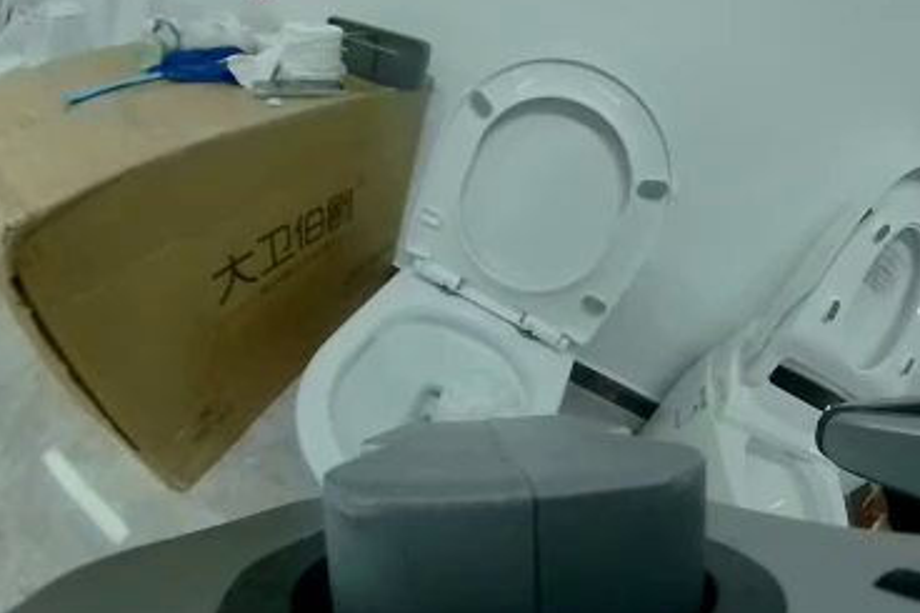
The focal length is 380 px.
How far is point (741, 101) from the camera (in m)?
0.62
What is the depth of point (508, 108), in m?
0.51
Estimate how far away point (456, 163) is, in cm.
56.0
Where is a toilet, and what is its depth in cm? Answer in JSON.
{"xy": [541, 198], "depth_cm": 56.0}
